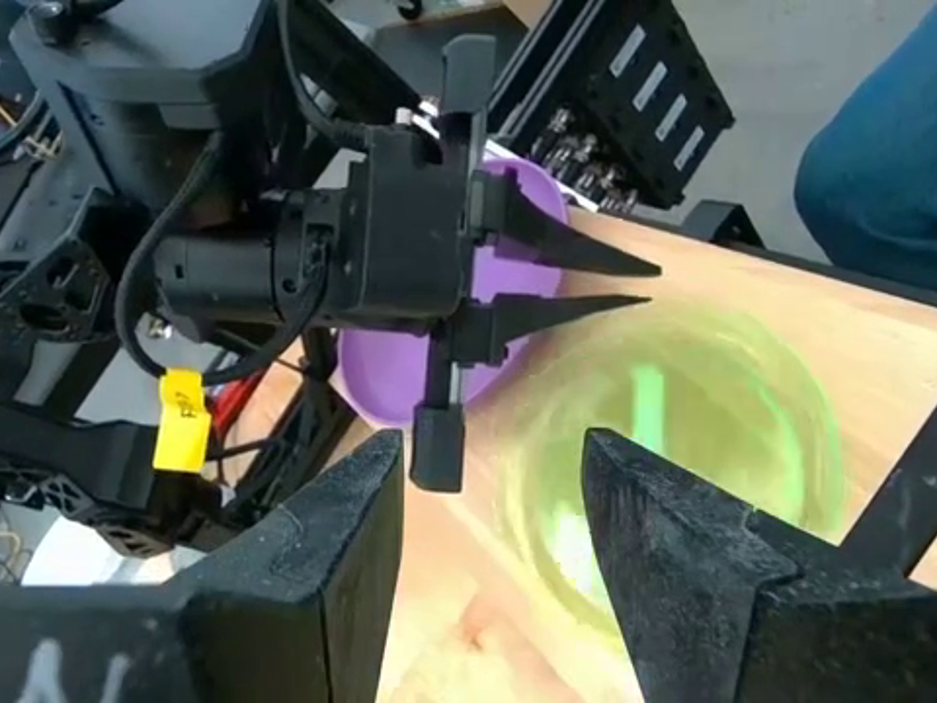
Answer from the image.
the green plate at 692,440 along-axis offset from fingertips ... 6.2 inches
the green plate at 692,440 lateral displacement relative to the gripper ... 4.0 inches right
